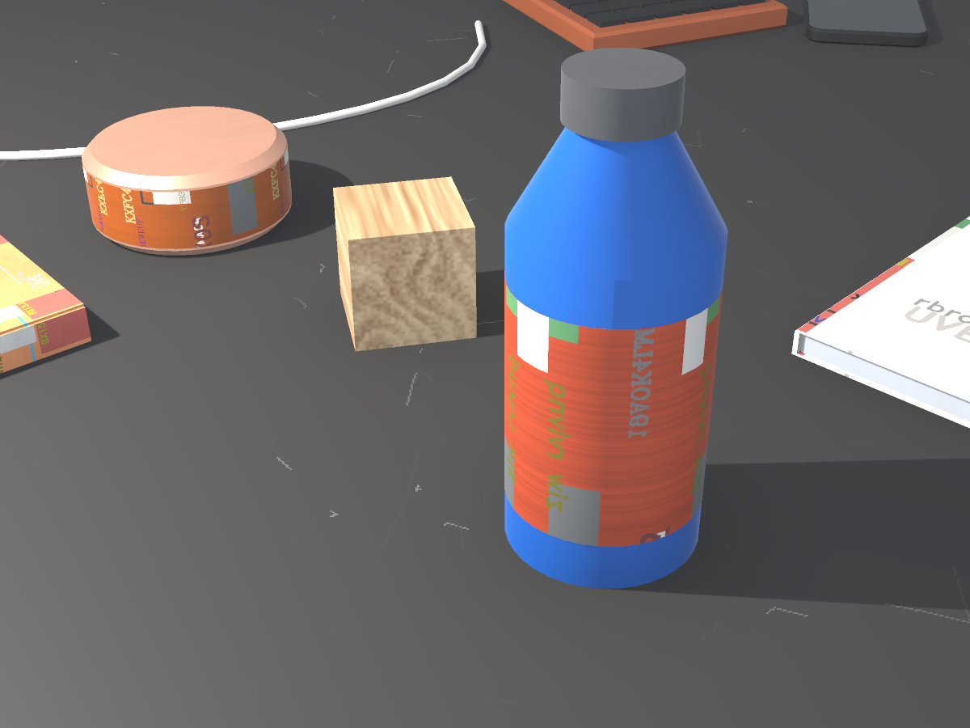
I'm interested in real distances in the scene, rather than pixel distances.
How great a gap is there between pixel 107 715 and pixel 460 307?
20.2cm

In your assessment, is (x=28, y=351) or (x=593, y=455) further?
(x=28, y=351)

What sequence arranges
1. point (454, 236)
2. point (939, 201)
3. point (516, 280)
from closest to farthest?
point (516, 280), point (454, 236), point (939, 201)

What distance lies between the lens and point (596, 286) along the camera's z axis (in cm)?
32.3

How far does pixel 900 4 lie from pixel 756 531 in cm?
52.0

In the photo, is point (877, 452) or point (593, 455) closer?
point (593, 455)

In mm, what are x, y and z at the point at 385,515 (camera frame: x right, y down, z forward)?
(-30, 45, 401)

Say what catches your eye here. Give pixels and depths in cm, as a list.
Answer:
- can (187, 179): 53.0 cm
- bottle (611, 331): 32.9 cm

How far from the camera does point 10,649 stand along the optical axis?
0.35 m

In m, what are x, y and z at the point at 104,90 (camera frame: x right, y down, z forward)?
(-0.203, -0.146, 0.714)

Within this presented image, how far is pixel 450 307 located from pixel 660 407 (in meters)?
0.15

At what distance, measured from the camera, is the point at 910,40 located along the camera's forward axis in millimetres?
761

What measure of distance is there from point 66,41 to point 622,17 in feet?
1.06

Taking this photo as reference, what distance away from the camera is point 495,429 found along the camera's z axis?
0.44 metres

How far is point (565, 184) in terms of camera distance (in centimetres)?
32.6

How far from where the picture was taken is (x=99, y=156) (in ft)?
1.80

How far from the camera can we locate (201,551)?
1.271 feet

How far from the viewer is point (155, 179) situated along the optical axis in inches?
20.86
